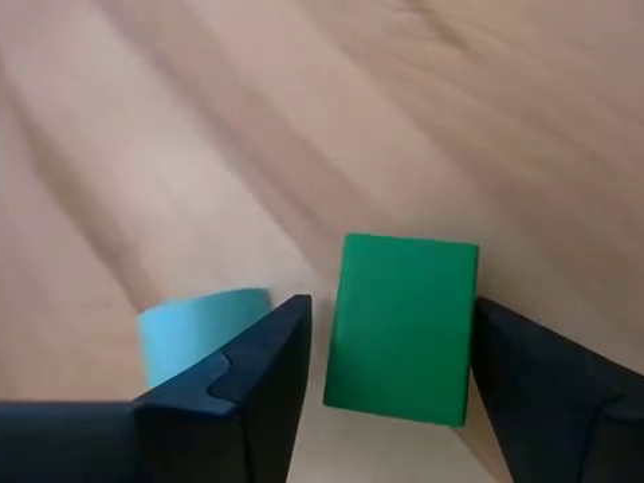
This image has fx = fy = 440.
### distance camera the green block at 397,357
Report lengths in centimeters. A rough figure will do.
approximately 9 cm

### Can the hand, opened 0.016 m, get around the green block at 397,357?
no

